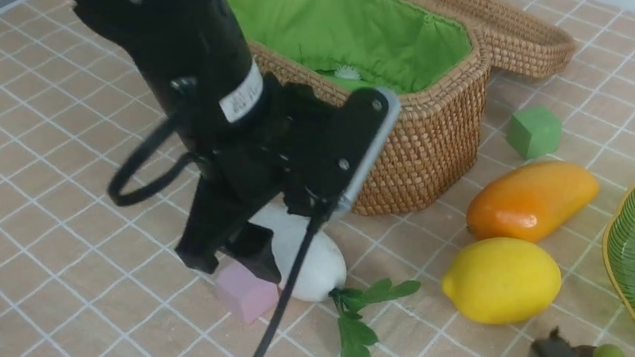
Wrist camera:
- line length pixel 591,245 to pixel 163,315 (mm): 368
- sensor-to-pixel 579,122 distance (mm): 702
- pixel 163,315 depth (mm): 557
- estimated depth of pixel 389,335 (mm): 526
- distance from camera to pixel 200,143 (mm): 380
